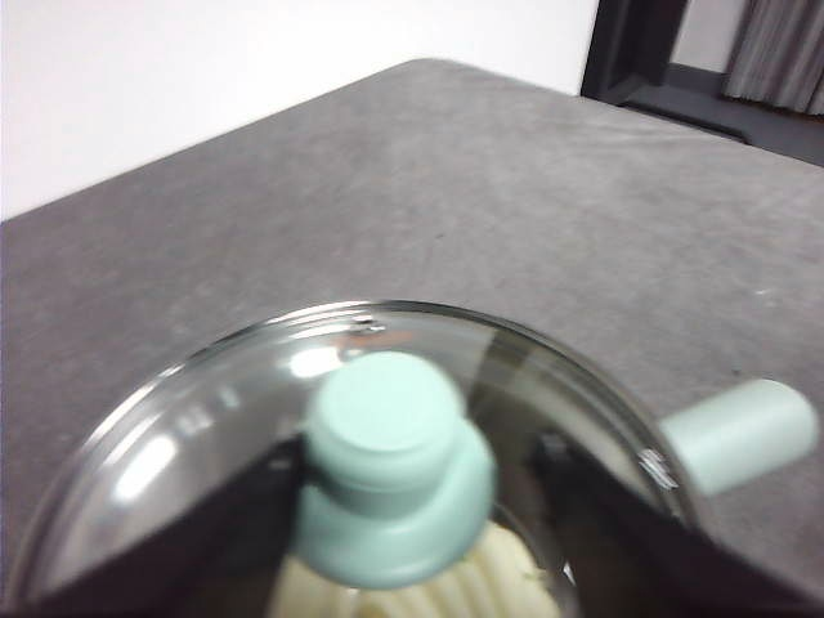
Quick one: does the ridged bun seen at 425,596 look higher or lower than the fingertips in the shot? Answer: Lower.
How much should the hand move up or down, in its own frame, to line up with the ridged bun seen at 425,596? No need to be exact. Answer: 5 centimeters down.
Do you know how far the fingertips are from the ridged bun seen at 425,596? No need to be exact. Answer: Approximately 5 centimeters.
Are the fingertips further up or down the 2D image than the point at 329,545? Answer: Up.
